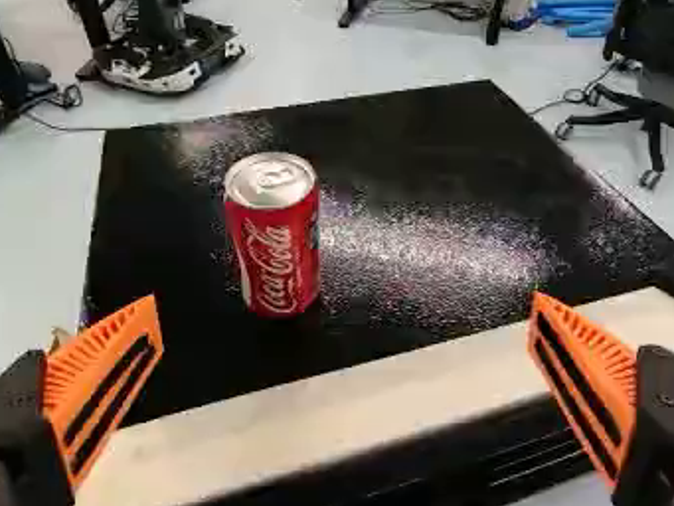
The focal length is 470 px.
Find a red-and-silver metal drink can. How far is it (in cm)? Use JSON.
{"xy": [269, 186], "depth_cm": 28.0}
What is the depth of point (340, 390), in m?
0.290
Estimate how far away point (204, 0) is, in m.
3.135
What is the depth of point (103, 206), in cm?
41.4
